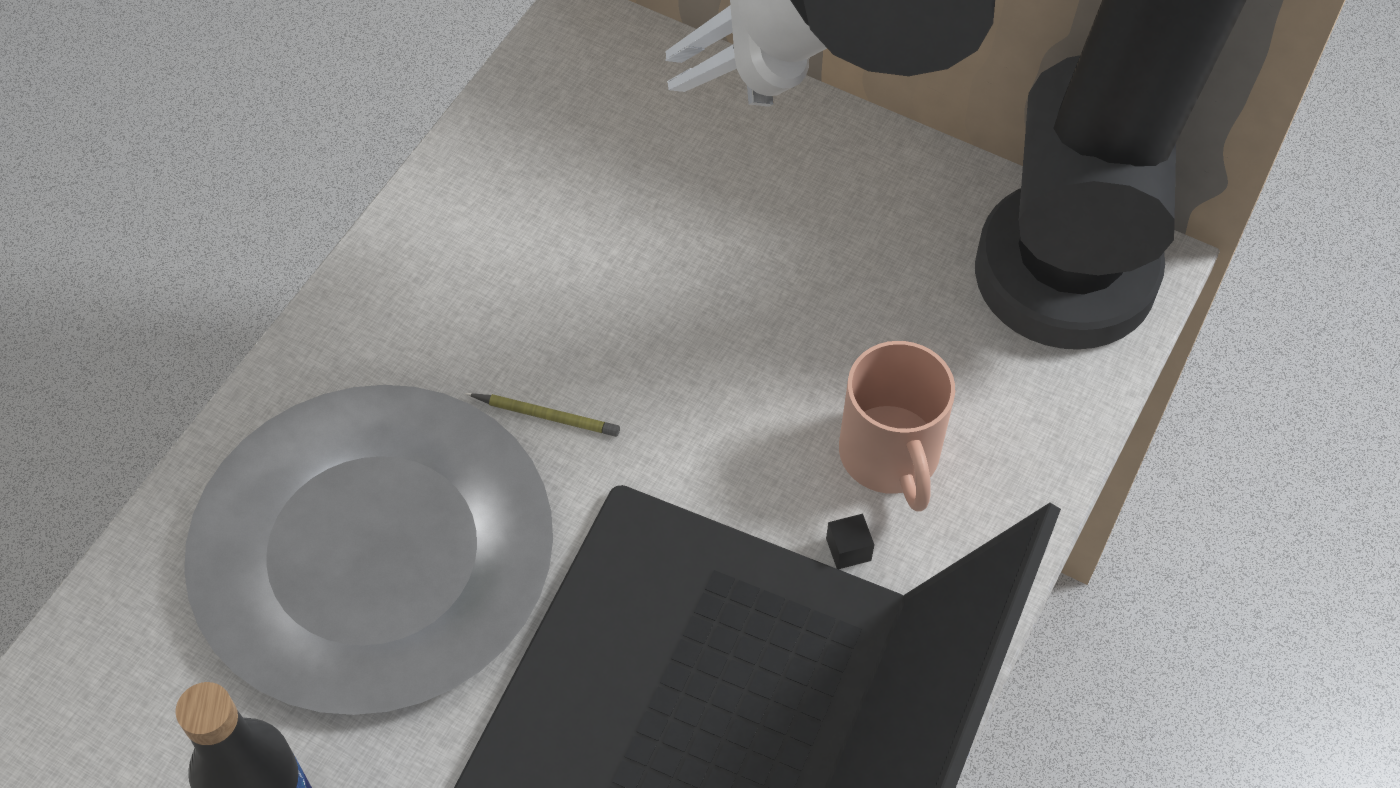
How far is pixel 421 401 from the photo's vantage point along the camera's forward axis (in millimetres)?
1337

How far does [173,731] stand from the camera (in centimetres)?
121.8

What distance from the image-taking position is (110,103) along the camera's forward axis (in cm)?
229.0

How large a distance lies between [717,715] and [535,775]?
0.127m

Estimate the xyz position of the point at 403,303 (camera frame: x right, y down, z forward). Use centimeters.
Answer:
(-22.9, -7.0, 139.9)

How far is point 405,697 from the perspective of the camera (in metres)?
1.216

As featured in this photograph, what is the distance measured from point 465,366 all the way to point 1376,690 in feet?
3.533

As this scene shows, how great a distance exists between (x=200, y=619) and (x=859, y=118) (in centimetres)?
66.1

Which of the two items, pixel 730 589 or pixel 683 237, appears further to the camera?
pixel 683 237

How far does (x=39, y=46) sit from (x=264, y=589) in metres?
1.340

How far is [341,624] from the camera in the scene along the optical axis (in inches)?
49.40

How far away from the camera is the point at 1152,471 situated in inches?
79.59

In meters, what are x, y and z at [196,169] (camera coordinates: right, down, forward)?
(-0.623, -0.278, 2.236)

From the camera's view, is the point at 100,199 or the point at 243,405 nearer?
the point at 243,405

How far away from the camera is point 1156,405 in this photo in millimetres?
1633

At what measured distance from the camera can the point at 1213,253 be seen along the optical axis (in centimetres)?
142.7

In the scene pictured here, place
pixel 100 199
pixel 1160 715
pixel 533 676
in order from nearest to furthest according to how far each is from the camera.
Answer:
1. pixel 533 676
2. pixel 1160 715
3. pixel 100 199
